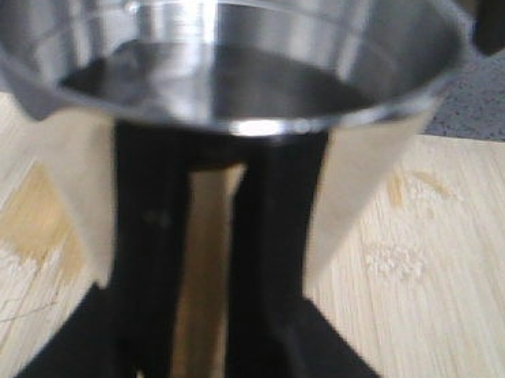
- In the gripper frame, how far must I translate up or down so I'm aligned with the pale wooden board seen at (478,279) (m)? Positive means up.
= -0.056
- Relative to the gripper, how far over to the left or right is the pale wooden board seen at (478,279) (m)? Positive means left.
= -0.092
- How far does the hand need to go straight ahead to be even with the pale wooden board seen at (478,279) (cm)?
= 8.6
